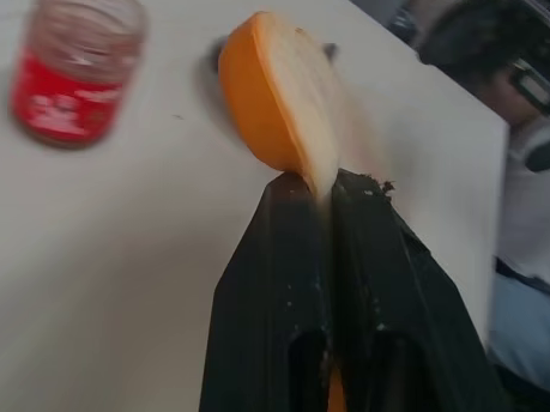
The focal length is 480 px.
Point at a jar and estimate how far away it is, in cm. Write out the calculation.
Location: (85, 30)
Edges: (23, 45), (128, 79)
Apparent size = √((128 − 23)² + (79 − 45)²) = 110 px
Physical size ≈ 5.6 cm
Distance = focal length × physical size ÷ apparent size = 480 × 5.6 ÷ 110 = 24.4 cm
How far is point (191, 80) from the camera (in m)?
0.368
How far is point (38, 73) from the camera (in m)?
0.240
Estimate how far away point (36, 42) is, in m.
0.236
